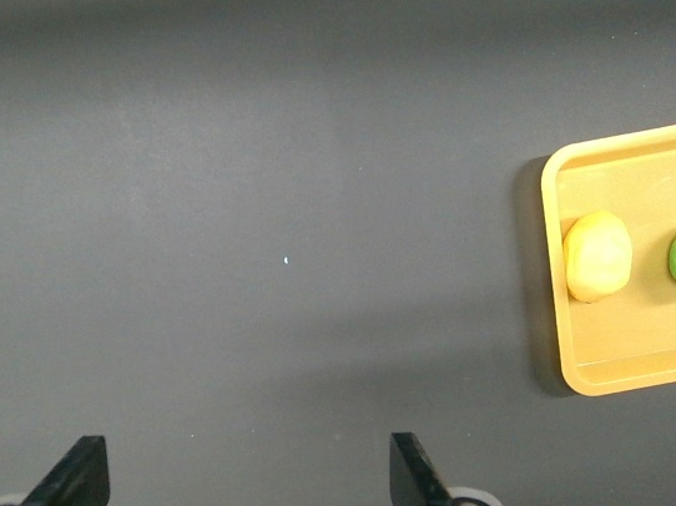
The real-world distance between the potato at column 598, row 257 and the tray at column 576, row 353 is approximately 0.120 metres.
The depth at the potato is 0.457 metres.
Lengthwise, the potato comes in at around 0.087 metres.
